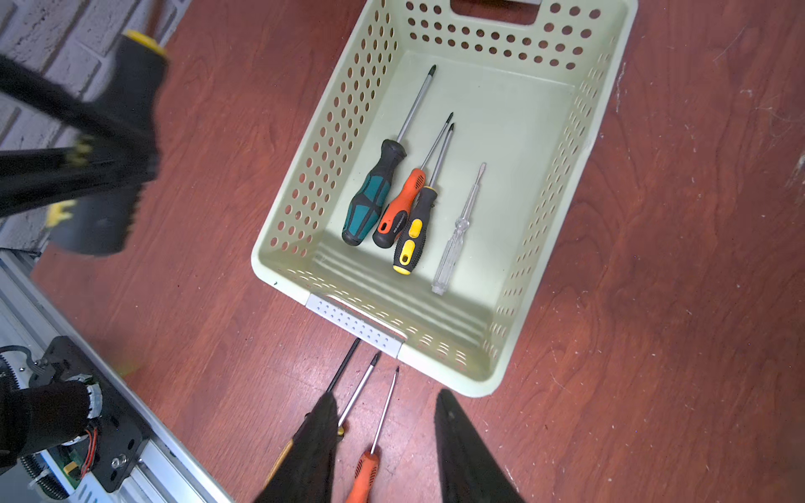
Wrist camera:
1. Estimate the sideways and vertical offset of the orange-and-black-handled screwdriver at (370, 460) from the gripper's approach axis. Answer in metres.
0.022 metres to the left and 0.183 metres down
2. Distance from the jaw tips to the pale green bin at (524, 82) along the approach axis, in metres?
Around 0.273 metres
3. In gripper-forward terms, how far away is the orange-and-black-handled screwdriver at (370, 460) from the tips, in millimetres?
Around 85 millimetres
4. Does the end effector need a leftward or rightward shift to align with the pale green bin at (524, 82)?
Right
